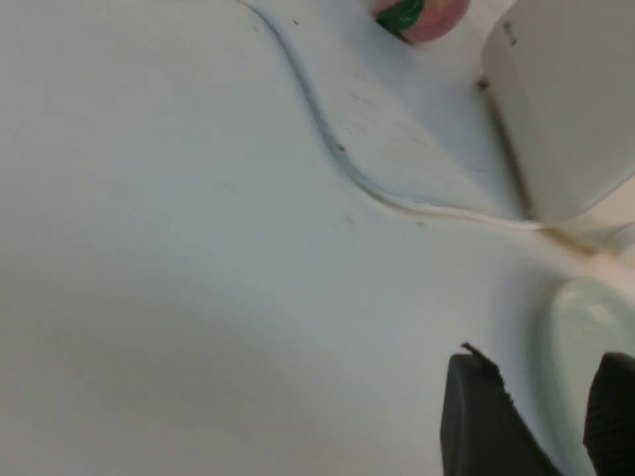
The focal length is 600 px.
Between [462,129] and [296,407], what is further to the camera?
[462,129]

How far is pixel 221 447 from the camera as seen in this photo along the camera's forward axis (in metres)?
0.186

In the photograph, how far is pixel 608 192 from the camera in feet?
1.251

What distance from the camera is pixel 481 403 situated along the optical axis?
9.5cm

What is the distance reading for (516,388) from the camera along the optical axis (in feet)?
1.056

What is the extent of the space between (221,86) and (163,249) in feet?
0.382

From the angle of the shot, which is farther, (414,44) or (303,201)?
(414,44)

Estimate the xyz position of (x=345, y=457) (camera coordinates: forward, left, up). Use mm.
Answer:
(219, -10, -81)

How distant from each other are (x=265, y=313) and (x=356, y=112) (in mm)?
188

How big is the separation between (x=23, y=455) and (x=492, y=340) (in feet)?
0.826

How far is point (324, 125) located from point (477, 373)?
255 millimetres

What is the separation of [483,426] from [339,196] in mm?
227

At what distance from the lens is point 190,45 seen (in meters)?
0.306

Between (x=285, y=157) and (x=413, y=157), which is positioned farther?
(x=413, y=157)

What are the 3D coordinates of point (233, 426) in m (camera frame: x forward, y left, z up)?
(0.193, 0.027, -0.061)

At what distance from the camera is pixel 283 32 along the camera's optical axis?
0.376 m

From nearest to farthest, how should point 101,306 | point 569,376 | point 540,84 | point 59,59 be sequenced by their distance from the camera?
point 101,306
point 59,59
point 569,376
point 540,84

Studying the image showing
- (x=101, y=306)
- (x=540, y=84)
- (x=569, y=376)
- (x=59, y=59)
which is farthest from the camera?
(x=540, y=84)

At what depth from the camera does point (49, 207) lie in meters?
0.196

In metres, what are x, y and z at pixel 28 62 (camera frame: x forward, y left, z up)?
(0.232, 0.111, 0.068)

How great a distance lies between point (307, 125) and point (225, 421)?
186mm

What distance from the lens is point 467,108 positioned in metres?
0.516

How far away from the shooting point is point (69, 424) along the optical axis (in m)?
0.159
